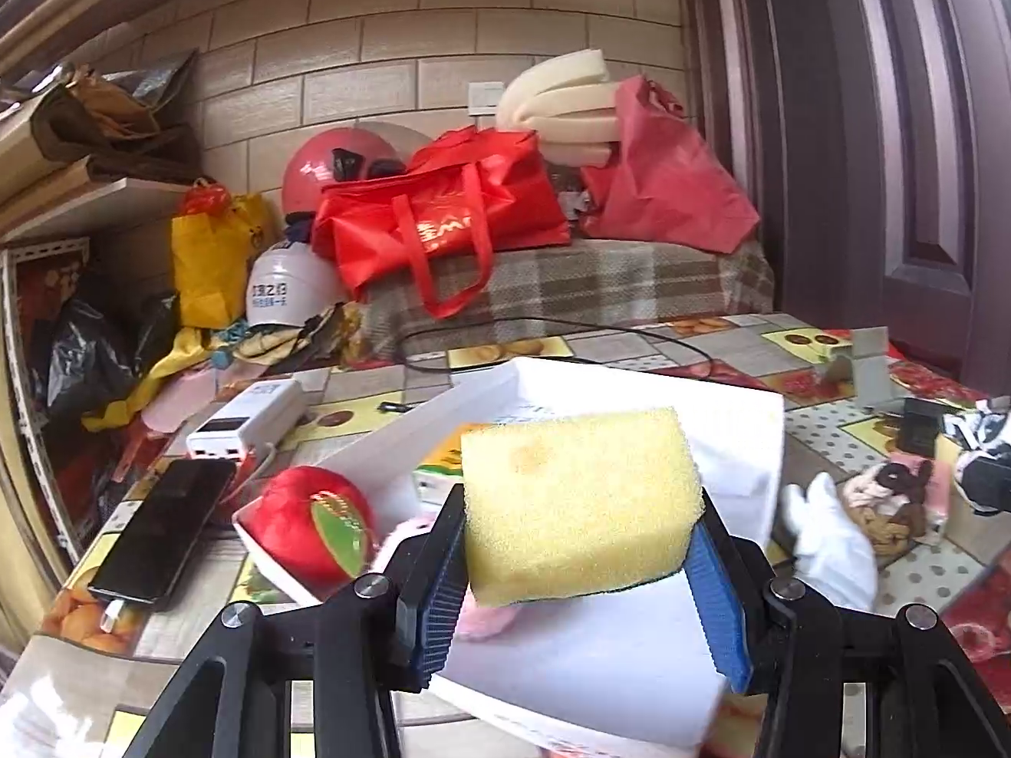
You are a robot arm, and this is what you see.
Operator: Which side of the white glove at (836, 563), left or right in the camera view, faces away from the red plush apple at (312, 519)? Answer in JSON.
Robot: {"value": "right"}
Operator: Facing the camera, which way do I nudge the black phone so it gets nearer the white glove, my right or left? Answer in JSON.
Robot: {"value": "left"}
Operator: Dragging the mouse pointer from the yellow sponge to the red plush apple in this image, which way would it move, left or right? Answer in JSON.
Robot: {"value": "left"}
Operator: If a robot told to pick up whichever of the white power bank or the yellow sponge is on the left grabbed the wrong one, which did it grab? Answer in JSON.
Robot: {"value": "the yellow sponge"}
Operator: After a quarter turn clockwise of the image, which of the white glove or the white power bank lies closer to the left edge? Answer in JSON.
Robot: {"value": "the white glove"}
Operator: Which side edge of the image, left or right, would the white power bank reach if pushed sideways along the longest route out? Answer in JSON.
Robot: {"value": "right"}
